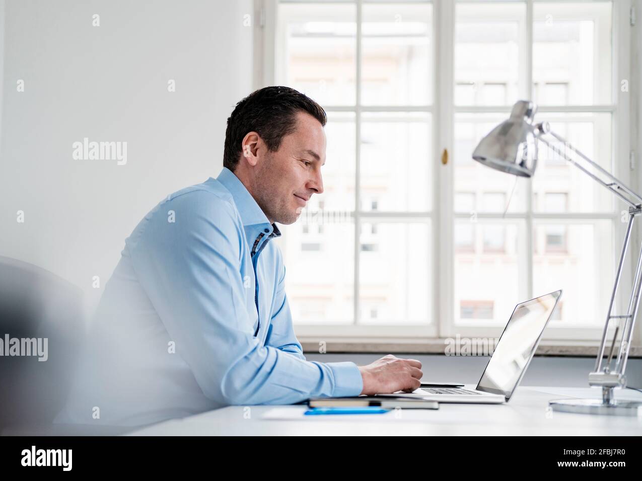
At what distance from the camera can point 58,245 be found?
2500 millimetres

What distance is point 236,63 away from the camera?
2534mm

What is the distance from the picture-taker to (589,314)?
9.75 ft

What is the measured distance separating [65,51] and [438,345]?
1911mm

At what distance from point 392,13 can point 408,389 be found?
192 cm

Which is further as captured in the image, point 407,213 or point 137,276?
point 407,213

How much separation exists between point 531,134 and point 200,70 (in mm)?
1745

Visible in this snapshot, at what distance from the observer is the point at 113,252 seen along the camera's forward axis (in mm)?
2548

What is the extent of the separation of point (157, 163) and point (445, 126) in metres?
1.18

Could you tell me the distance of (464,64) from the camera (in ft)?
33.6

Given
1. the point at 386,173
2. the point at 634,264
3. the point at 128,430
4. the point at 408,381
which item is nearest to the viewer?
the point at 128,430

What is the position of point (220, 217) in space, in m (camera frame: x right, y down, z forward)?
(-0.20, -0.04, 1.22)

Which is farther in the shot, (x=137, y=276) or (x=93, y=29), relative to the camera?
(x=93, y=29)

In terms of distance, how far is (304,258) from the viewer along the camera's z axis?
14.8 m

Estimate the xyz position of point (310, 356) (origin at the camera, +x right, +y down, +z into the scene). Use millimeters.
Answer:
(-39, 451, 2422)

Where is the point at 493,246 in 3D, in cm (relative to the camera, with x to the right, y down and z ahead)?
(405, 15, 1464)

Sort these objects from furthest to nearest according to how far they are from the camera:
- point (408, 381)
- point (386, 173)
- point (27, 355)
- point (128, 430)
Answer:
point (386, 173) > point (27, 355) > point (408, 381) > point (128, 430)

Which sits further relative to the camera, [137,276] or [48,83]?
[48,83]

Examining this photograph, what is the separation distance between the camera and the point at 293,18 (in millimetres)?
2684

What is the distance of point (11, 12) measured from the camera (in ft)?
8.30

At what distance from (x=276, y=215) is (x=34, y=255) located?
142 centimetres

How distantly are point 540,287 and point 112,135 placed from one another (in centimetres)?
601

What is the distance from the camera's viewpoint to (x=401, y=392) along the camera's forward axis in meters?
1.25
